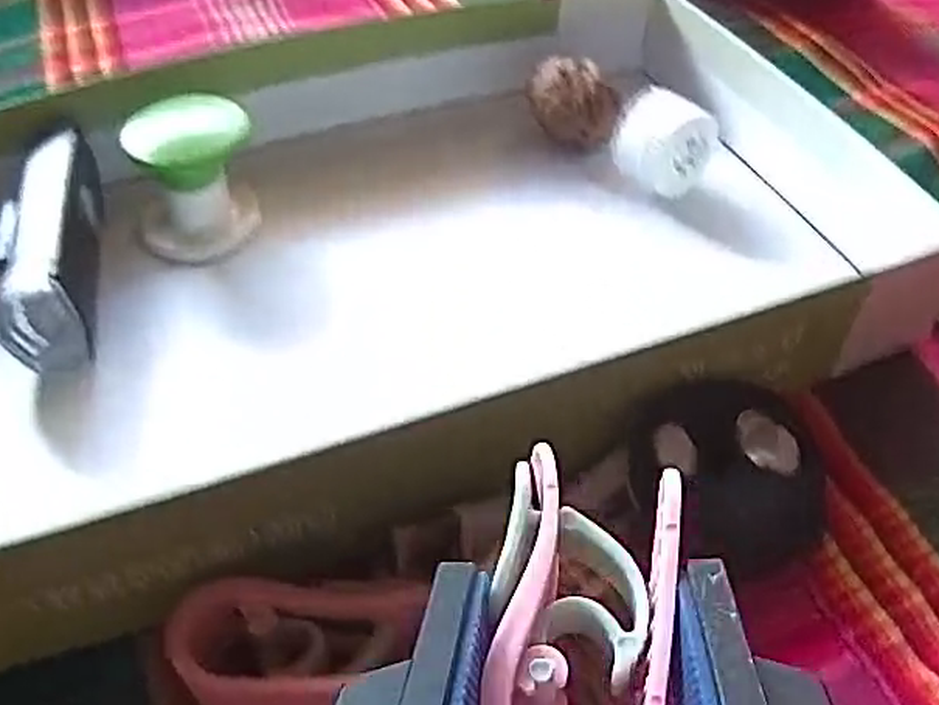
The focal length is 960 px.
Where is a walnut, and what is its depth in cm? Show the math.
Position in the image: (573, 93)
Edge pixels: (536, 67), (606, 137)
Apparent size = sqrt((606 - 536)^2 + (137 - 67)^2) = 99 px
Physical size: about 3.0 cm
Depth = focal length * physical size / apparent size = 960 * 3.0 / 99 = 29.1 cm
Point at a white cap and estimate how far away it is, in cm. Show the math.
Position in the image: (661, 137)
Edge pixels: (617, 118), (706, 170)
Apparent size = sqrt((706 - 617)^2 + (170 - 118)^2) = 103 px
Physical size: about 2.9 cm
Depth = focal length * physical size / apparent size = 960 * 2.9 / 103 = 27.0 cm
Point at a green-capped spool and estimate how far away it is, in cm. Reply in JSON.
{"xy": [187, 174], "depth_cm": 22.2}
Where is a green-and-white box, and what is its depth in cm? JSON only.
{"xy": [332, 488], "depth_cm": 16.0}
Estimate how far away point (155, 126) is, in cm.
22.2
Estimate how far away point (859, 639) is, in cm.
18.0
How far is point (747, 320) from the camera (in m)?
0.19
